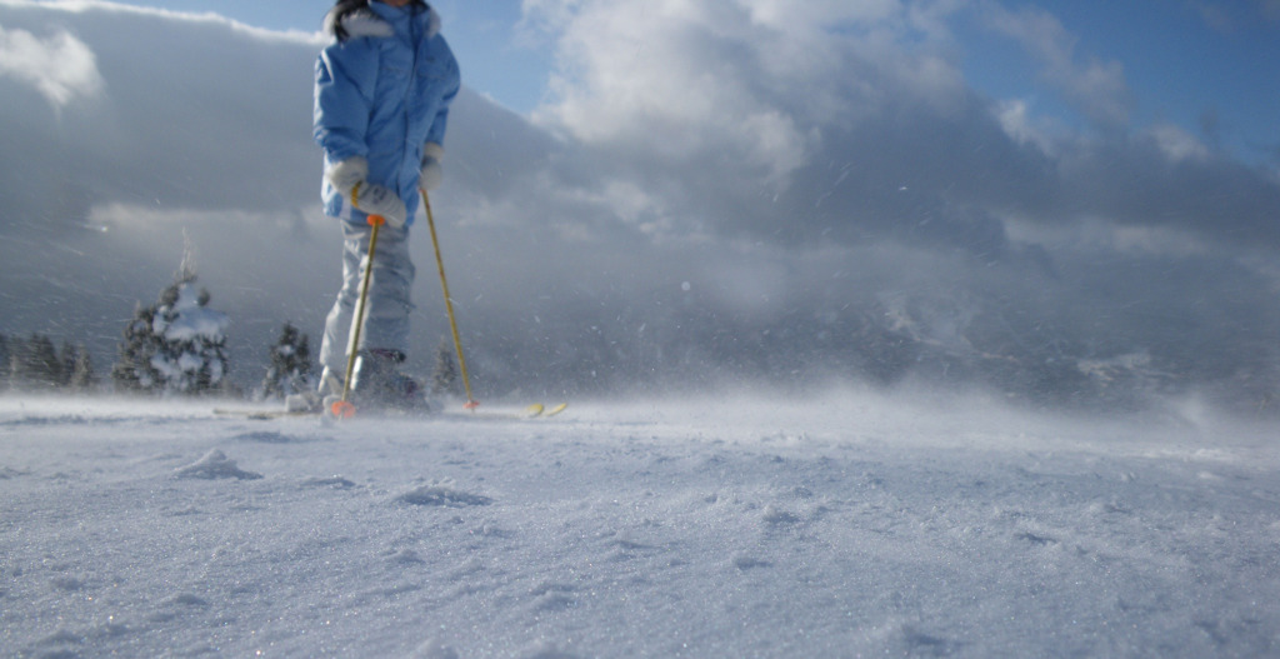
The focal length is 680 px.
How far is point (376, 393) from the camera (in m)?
1.878
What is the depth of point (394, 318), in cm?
191.8
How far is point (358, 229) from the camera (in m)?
1.924
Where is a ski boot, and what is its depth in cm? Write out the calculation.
Position in the image: (385, 383)
Endpoints: (356, 363), (428, 410)
Span in pixels = √((428 − 356)² + (410 − 363)²) = 86 px
Actual span ≈ 24.1 cm
Depth = focal length × actual span / span in pixels = 680 × 24.1 / 86 = 190.6 cm
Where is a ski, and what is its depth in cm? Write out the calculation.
Position in the image: (451, 414)
Endpoints: (214, 414), (568, 405)
Span in pixels = √((568 − 214)² + (414 − 405)²) = 354 px
Actual span ≈ 106.5 cm
Depth = focal length × actual span / span in pixels = 680 × 106.5 / 354 = 204.6 cm
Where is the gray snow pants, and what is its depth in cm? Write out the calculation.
Position in the image: (379, 299)
Endpoints: (340, 377), (389, 226)
Span in pixels = √((389 − 340)² + (377 − 226)²) = 159 px
Actual span ≈ 44.6 cm
Depth = focal length × actual span / span in pixels = 680 × 44.6 / 159 = 190.7 cm
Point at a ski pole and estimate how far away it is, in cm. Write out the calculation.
Position in the image: (448, 304)
Endpoints: (423, 188), (474, 408)
Span in pixels = √((474 − 423)² + (408 − 188)²) = 226 px
Actual span ≈ 75.8 cm
Depth = focal length × actual span / span in pixels = 680 × 75.8 / 226 = 228.1 cm
